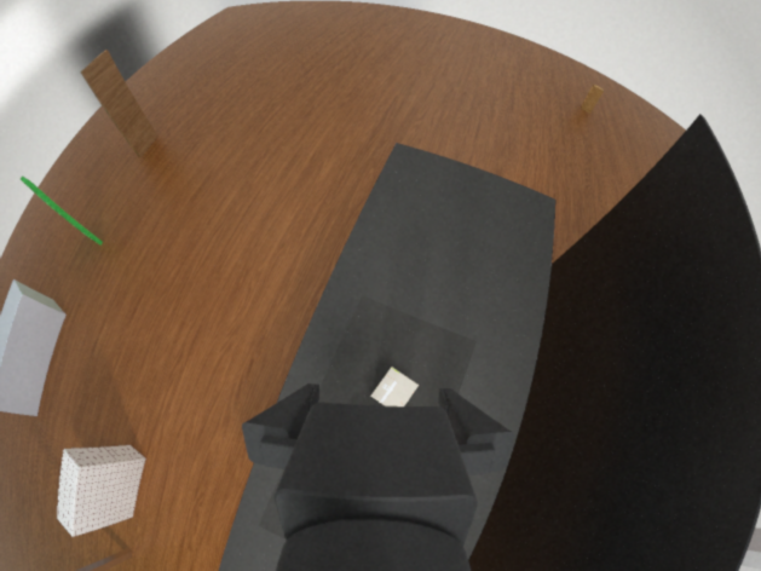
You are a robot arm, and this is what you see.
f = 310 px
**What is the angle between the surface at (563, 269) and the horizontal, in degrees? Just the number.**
90

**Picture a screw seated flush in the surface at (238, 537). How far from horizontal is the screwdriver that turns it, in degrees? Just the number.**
90

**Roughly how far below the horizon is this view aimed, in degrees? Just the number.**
69

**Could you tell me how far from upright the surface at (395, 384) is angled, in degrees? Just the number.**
90

